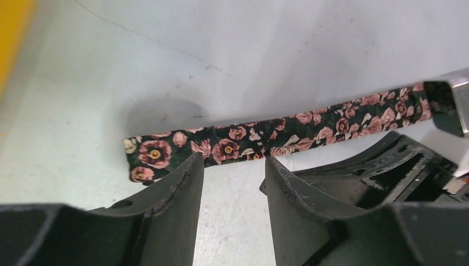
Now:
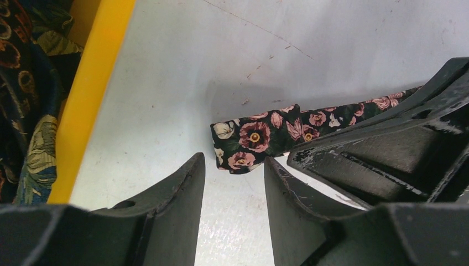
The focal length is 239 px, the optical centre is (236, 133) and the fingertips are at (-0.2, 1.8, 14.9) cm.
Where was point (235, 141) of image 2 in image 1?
[135, 156]
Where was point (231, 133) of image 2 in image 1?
[134, 149]
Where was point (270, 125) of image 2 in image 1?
[171, 144]
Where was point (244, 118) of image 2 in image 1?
[146, 136]
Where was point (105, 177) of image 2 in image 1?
[17, 189]
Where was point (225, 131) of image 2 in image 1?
[129, 147]
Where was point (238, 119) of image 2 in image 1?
[141, 137]
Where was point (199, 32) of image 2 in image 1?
[114, 54]
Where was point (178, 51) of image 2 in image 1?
[92, 71]
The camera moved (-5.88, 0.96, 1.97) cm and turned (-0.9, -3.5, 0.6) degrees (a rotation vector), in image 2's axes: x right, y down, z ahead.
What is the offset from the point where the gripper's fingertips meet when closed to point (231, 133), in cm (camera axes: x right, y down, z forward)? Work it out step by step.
Same point in image 1: (134, 149)
Lens distortion: small
Corrected for the turn = (134, 149) rotated by (0.9, 3.5, -0.6) degrees = (151, 146)
Parallax in x = 151 - 231 = -80 px
Pixels from centre = 151 - 236 = -85 px
Depth = (focal length × move right - pixels from centre × move ahead) / parallax = (239 × (-5.88) - (-85) × 1.97) / (-80) = (-1405.32 - (-167.45)) / (-80) = -1237.87 / (-80) = 15.5 cm
Right of the camera = (x - centre x) × depth / focal length = (231 - 236) × 15.5 / 239 = -0.3 cm
Down from the camera = (y - centre y) × depth / focal length = (133 - 133) × 15.5 / 239 = 0.0 cm
Offset = (right, down, depth) - fingertips = (-0.3, 0.0, 15.5) - (-0.2, 1.8, 14.9) = (-0.1, -1.8, 0.6) cm
Is that point where the fingertips would close? no
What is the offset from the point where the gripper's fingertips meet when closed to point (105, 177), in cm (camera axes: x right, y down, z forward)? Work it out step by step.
Same point in image 1: (17, 189)
Lens distortion: small
Corrected for the turn = (17, 189) rotated by (0.9, 3.5, -0.6) degrees = (44, 184)
Parallax in x = 44 - 105 = -61 px
Pixels from centre = 44 - 236 = -192 px
Depth = (focal length × move right - pixels from centre × move ahead) / parallax = (239 × (-5.88) - (-192) × 1.97) / (-61) = (-1405.32 - (-378.24)) / (-61) = -1027.08 / (-61) = 16.8 cm
Right of the camera = (x - centre x) × depth / focal length = (105 - 236) × 16.8 / 239 = -9.2 cm
Down from the camera = (y - centre y) × depth / focal length = (177 - 133) × 16.8 / 239 = 3.1 cm
Offset = (right, down, depth) - fingertips = (-9.2, 3.1, 16.8) - (-0.2, 1.8, 14.9) = (-9.0, 1.3, 1.9) cm
Is that point where the fingertips would close? no
